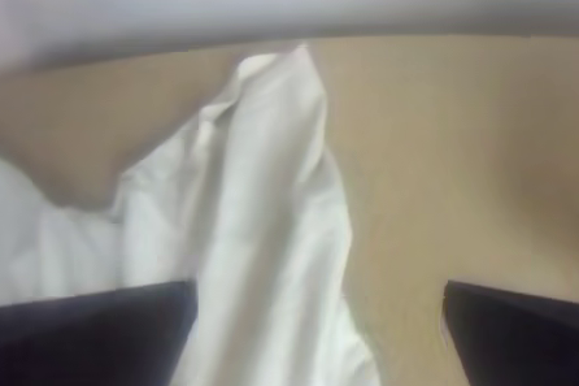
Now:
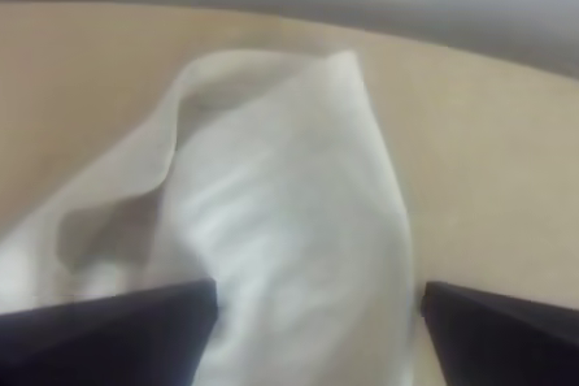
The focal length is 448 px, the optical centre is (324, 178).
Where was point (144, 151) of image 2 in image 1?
[228, 99]
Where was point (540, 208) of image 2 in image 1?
[383, 86]
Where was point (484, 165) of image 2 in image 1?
[360, 77]
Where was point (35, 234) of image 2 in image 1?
[183, 138]
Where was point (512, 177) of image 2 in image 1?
[371, 79]
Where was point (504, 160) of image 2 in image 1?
[368, 74]
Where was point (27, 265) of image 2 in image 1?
[181, 148]
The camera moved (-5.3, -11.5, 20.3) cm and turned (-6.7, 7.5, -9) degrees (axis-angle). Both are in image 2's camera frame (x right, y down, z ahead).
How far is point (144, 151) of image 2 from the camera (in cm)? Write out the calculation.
Match in image 1: (228, 99)
Lens distortion: too large to triangulate
Estimated depth: about 14.2 cm
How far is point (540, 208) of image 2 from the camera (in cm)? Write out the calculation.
Match in image 1: (383, 86)
Lens distortion: too large to triangulate
Estimated depth: about 12.9 cm
